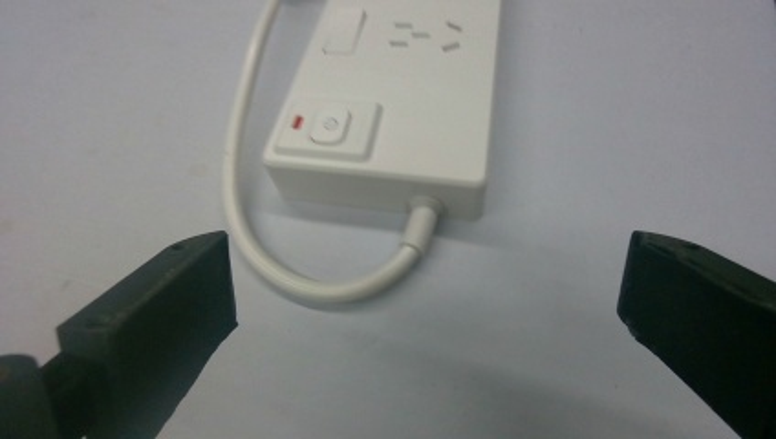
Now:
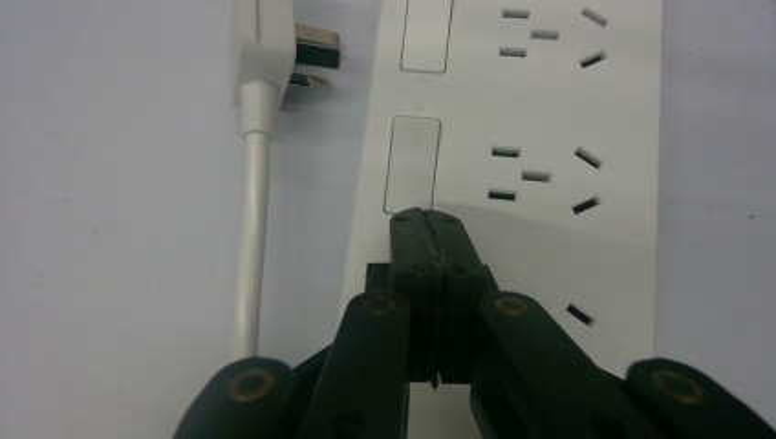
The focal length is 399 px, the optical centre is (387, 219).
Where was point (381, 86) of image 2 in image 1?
out of view
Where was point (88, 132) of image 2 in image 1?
[187, 17]
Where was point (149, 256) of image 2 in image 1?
[206, 65]
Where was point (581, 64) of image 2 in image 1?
out of view
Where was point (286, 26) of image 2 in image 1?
out of view
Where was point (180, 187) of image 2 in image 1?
[234, 37]
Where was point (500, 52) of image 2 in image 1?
out of view
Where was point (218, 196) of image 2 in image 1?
[256, 41]
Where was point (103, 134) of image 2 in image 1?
[195, 18]
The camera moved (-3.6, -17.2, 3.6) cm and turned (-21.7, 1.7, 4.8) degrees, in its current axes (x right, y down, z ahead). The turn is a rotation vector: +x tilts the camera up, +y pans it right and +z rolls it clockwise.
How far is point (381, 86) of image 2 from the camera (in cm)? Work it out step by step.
Same point in image 1: out of view, so can't triangulate
Depth ≈ 12.0 cm
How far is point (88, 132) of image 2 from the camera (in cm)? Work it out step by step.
Same point in image 1: (187, 17)
Lens distortion: small
Without the rotation = (187, 17) rotated by (21.7, -1.7, -4.8) degrees = (71, -212)
Disparity in y = -212 − 132 = -344 px
Pixels from centre = -212 − 219 = -431 px
Depth = (focal length × move down − pixels from centre × move ahead) ÷ disparity = (399 × (-17.2) − (-431) × 3.6) ÷ (-344) = (-6862.8 − (-1551.6)) ÷ (-344) = -5311.2 ÷ (-344) = 15.4 cm
